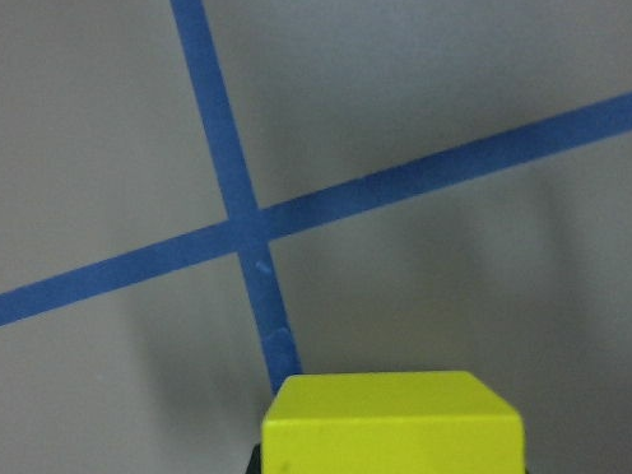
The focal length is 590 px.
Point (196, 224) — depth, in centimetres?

18.0

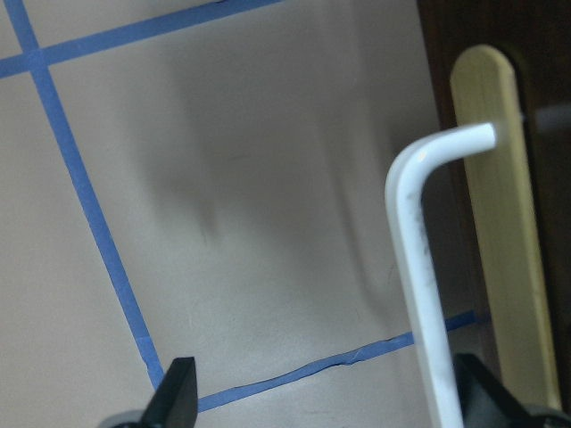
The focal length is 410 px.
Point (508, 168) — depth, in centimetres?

13.0

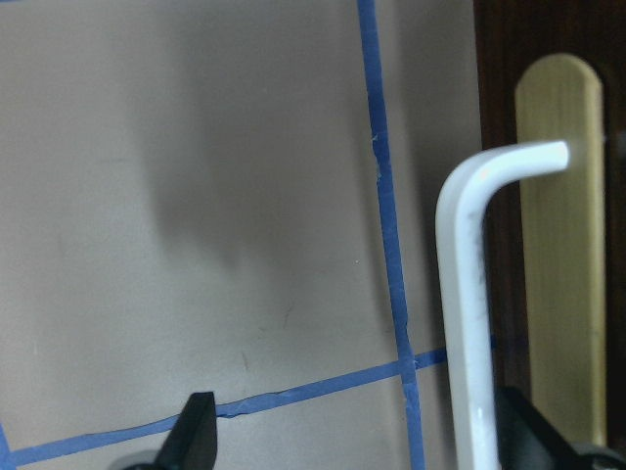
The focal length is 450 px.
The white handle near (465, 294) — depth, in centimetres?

16.1

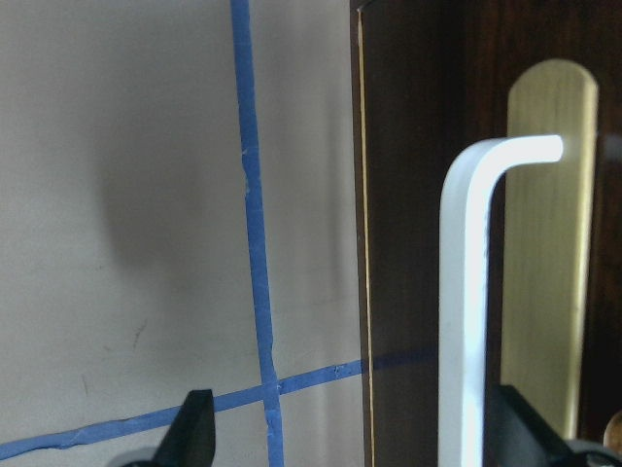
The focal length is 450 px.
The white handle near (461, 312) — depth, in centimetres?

13.1

